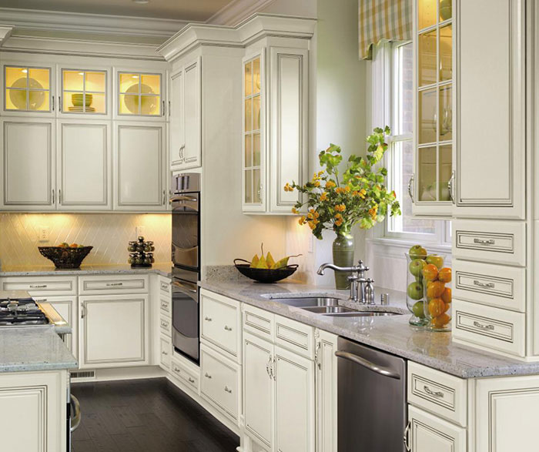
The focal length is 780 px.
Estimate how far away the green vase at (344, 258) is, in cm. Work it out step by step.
Opposite edges: (342, 234), (342, 289)
Actual size: about 31.6 cm
Size in the image = 289 - 234 = 55 px
Distance = focal length * actual size / size in the image = 780 * 31.6 / 55 = 448.1 cm
